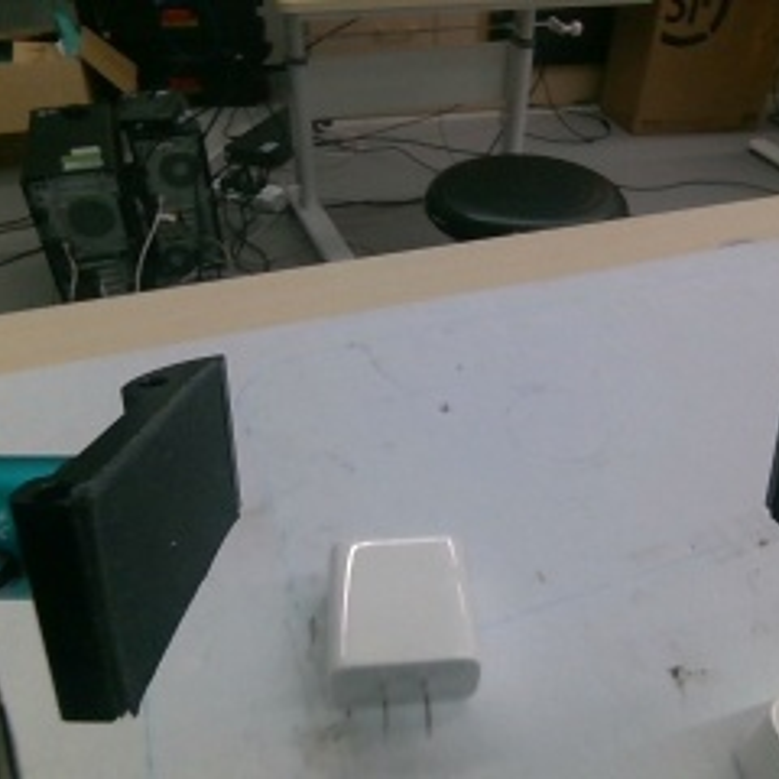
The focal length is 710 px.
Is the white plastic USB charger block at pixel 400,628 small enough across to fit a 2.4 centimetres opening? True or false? false
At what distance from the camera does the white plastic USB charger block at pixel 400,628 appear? 22 centimetres
